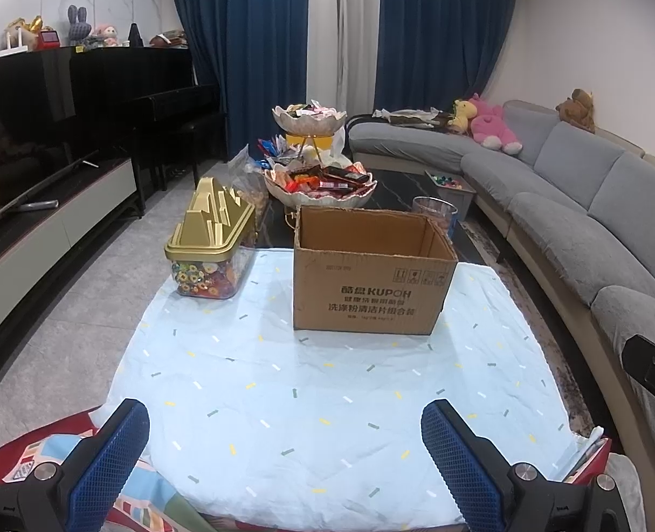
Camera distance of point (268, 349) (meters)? About 0.480 m.
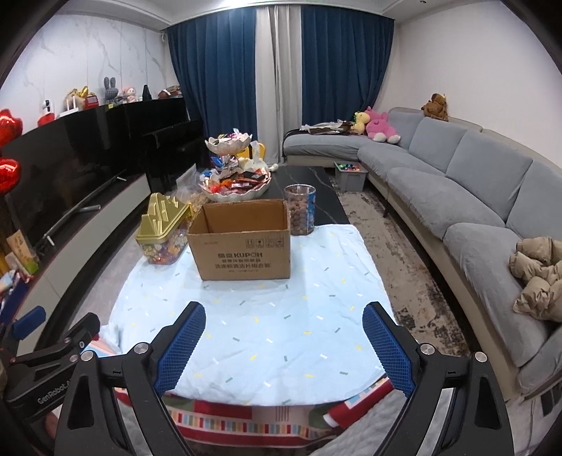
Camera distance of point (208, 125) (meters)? About 2.431 m.
